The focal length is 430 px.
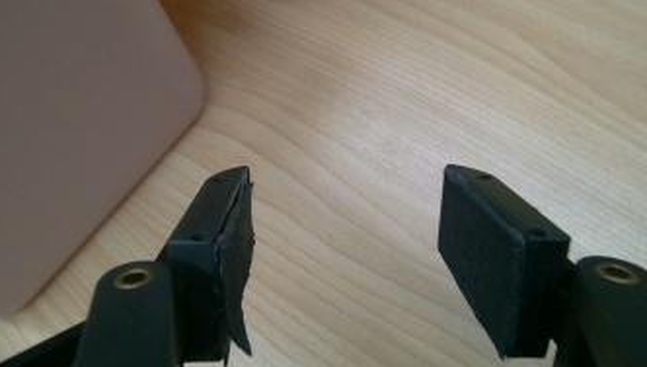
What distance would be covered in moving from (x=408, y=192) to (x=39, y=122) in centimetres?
14.2

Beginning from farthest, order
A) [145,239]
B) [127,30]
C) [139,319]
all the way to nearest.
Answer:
1. [145,239]
2. [127,30]
3. [139,319]

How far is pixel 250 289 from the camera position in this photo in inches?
7.01

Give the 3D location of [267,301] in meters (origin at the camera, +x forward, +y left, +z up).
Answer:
(0.175, 0.023, -0.048)

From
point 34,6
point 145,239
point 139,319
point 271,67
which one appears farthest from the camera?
point 271,67

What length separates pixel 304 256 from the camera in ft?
0.592

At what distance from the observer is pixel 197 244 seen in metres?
0.070

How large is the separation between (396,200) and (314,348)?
0.226 feet

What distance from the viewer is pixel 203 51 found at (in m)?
0.227

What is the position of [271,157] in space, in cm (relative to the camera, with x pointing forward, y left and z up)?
(19.9, 2.4, 1.2)

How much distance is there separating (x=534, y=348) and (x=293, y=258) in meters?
0.114

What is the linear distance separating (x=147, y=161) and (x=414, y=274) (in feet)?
0.423

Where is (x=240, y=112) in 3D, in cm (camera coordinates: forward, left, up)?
(21.0, 4.2, 3.6)

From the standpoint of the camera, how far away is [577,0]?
0.210 meters

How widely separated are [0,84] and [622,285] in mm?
157

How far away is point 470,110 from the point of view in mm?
195

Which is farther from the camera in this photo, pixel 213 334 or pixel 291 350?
pixel 291 350

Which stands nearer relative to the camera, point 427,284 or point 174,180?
point 427,284

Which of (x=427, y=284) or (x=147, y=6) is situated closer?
(x=147, y=6)

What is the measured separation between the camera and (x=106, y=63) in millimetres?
147

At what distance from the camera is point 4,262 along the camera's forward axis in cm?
16.0

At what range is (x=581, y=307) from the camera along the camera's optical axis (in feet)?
0.219

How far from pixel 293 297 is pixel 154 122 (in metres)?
0.097
